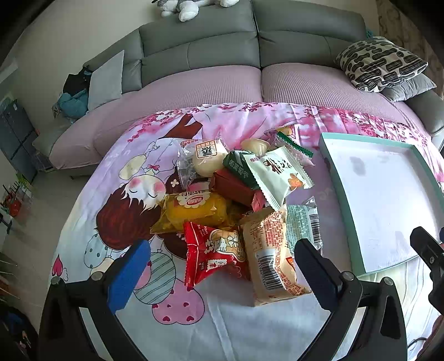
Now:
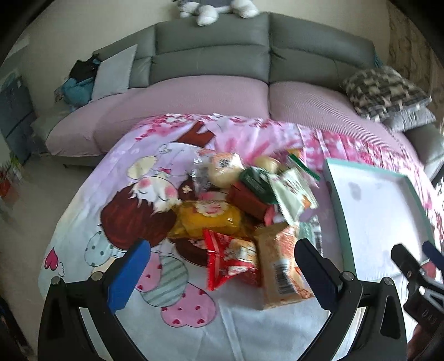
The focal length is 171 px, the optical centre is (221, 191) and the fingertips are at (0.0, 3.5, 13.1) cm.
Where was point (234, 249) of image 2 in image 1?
[214, 241]
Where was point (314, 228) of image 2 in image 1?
[310, 211]
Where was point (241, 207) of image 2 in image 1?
[225, 195]
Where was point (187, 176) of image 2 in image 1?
[174, 169]
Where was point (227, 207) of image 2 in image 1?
[208, 196]
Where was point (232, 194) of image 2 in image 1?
[214, 182]
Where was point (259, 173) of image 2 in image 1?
[241, 156]
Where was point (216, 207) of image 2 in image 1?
[199, 197]
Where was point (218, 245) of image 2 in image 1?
[199, 238]
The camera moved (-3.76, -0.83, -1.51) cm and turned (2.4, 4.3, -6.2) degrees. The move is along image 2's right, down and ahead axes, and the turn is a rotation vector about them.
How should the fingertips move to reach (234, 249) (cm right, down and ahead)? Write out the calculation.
Match in image 1: (214, 241)
Lens distortion: small
Corrected for the turn = (214, 241) rotated by (-2.4, -4.3, 6.2) degrees = (195, 247)
Shift in x = 195 − 234 = -39 px
Pixels from centre = 195 − 221 = -26 px
Depth = (focal length × move right − pixels from centre × move ahead) ÷ shift = (171 × (-3.76) − (-26) × (-1.51)) ÷ (-39) = (-642.96 − 39.26) ÷ (-39) = -682.22 ÷ (-39) = 17.5 cm
Right of the camera ≈ 1.4 cm
Down from the camera ≈ 6.2 cm
Offset = (right, down, depth) − fingertips = (1.4, 6.2, 17.5) − (0.0, 3.5, 13.1) = (1.4, 2.7, 4.4) cm
Between the fingers? no
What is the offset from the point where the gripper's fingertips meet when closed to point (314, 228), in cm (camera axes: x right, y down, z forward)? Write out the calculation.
Match in image 1: (310, 211)
Lens distortion: too large to triangulate
Depth ≈ 19.5 cm
Right of the camera ≈ 12.1 cm
Down from the camera ≈ 4.8 cm
Offset = (right, down, depth) − fingertips = (12.1, 4.8, 19.5) − (0.0, 3.5, 13.1) = (12.1, 1.3, 6.4) cm
Between the fingers? no
